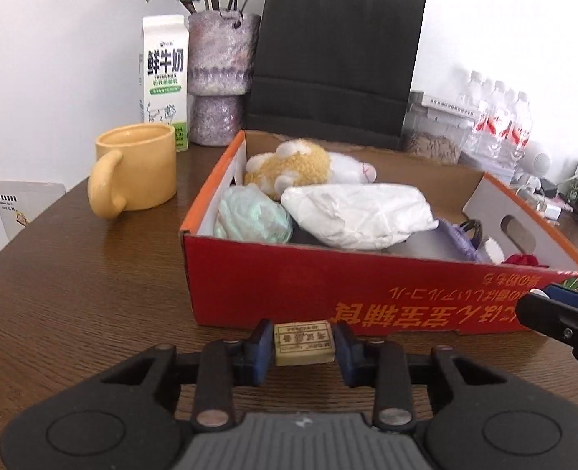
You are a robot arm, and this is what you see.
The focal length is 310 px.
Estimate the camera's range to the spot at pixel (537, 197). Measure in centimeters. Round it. 49 cm
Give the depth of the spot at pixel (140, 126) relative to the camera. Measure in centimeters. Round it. 34 cm
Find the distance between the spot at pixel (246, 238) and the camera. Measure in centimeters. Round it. 20 cm
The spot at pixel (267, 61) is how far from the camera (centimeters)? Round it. 45 cm
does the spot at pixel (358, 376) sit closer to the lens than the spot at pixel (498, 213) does Yes
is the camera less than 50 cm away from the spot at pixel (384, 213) Yes
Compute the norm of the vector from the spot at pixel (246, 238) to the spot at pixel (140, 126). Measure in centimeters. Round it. 26 cm
